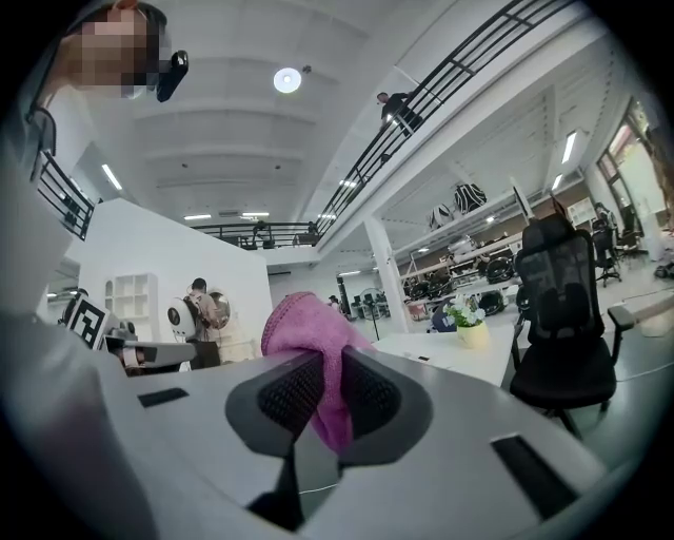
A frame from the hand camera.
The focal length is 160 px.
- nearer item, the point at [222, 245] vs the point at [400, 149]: The point at [400, 149].
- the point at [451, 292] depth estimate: 1.8 meters.
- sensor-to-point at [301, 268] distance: 5.7 meters.
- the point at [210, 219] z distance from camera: 6.2 meters.
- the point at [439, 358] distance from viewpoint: 0.5 meters.
